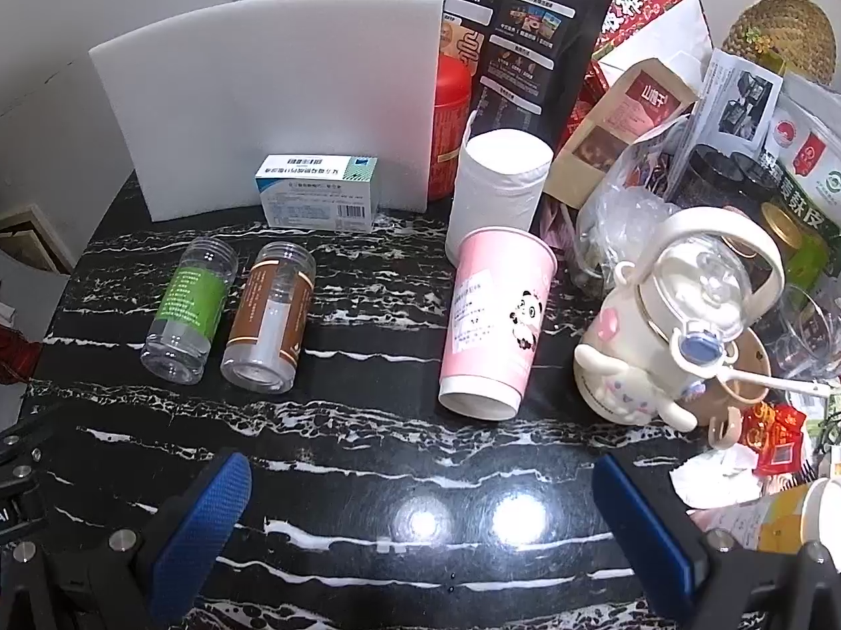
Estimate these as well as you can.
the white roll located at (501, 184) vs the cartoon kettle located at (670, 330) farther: the white roll
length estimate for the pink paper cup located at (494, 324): 15.6 centimeters
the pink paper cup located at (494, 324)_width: 7.2 centimeters
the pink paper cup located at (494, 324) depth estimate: 29.4 centimeters
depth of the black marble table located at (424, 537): 27.7 centimeters
